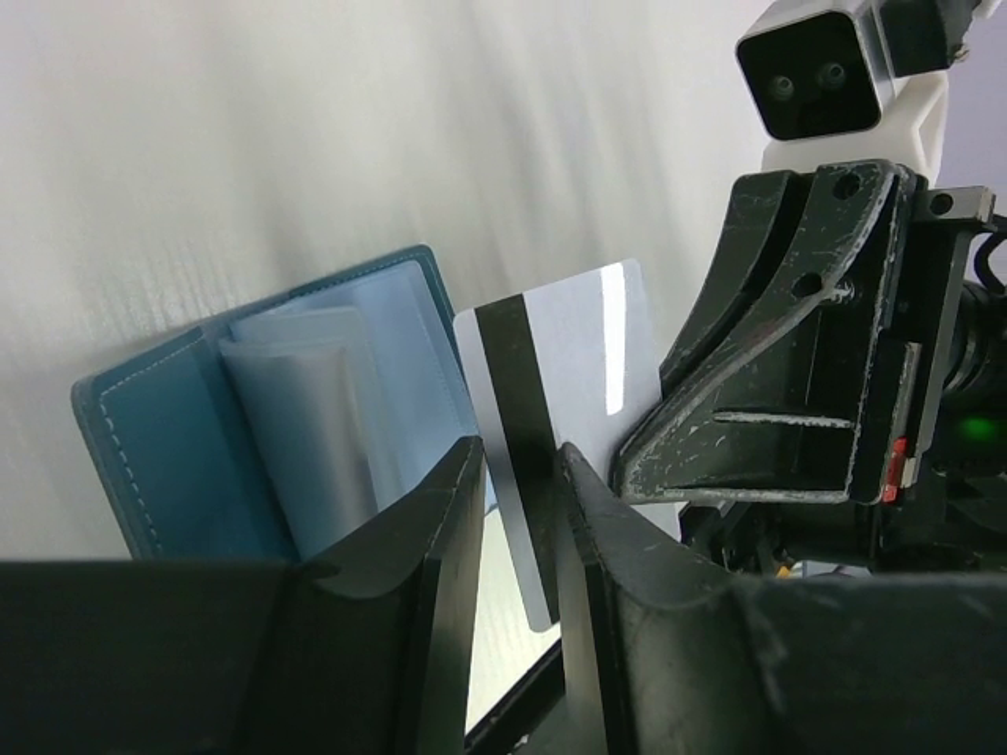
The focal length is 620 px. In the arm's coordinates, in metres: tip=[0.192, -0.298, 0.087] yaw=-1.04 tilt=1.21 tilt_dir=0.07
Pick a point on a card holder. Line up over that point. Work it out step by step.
Card holder: at (165, 423)
Spot straight below the gripper: (515, 457)
Error right in the picture ~ -0.056 m
Error up in the picture ~ 0.009 m
Picture right, in the arm's axes = (cos(yaw), sin(yaw)) = (cos(-1.04), sin(-1.04)) = (0.506, -0.862)
Picture up, in the arm's axes = (-sin(yaw), cos(yaw)) = (0.862, 0.506)
Move = error right * picture right + error up * picture up = -0.056 * (0.506, -0.862) + 0.009 * (0.862, 0.506) = (-0.021, 0.053) m
Goal = tip + move = (0.192, -0.298) + (-0.021, 0.053) = (0.171, -0.245) m
Distance to move = sqrt((-0.021)**2 + 0.053**2) = 0.057 m
Already lined up (within 0.02 m)? 0.057 >= 0.02, so no
